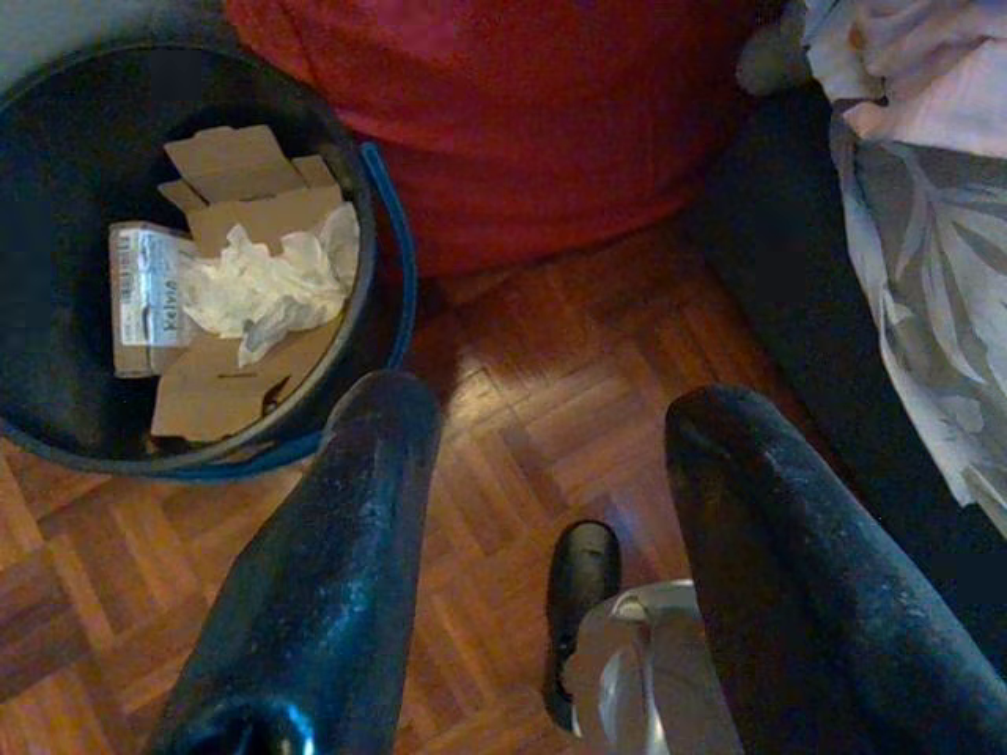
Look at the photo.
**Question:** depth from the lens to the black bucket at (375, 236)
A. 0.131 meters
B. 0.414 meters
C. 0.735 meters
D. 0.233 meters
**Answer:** B. 0.414 meters

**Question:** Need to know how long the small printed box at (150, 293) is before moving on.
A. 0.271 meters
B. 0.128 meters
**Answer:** B. 0.128 meters

